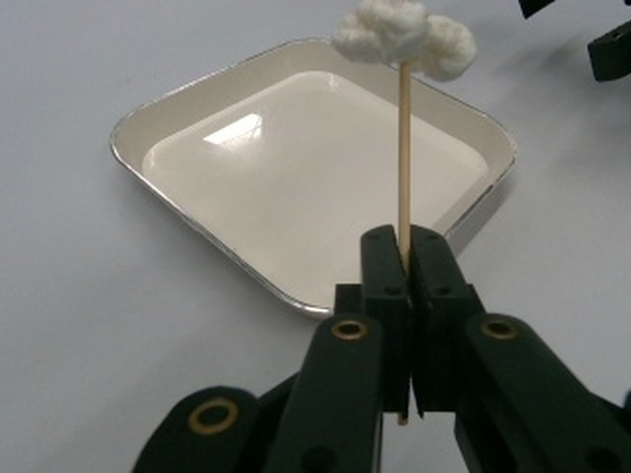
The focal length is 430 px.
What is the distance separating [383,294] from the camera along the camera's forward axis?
0.078 metres

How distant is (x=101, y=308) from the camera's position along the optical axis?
16.2 cm

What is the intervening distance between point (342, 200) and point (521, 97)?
15.8cm

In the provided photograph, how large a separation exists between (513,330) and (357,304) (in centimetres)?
3.0

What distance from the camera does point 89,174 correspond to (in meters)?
0.206

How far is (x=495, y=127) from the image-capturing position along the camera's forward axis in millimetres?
214

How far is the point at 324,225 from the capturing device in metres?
0.188

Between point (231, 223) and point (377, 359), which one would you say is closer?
point (377, 359)

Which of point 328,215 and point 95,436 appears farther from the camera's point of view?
point 328,215

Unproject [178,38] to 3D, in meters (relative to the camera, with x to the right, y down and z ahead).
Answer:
(-0.090, -0.131, 0.291)

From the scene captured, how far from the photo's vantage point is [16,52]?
0.270m

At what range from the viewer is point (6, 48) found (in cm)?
27.1

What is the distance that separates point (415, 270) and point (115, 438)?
107 millimetres

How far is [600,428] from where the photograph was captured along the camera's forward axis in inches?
1.83

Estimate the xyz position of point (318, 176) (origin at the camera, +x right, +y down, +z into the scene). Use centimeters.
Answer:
(0.2, -2.9, 20.8)

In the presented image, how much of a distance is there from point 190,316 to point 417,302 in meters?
0.103

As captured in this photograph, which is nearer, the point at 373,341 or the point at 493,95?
the point at 373,341
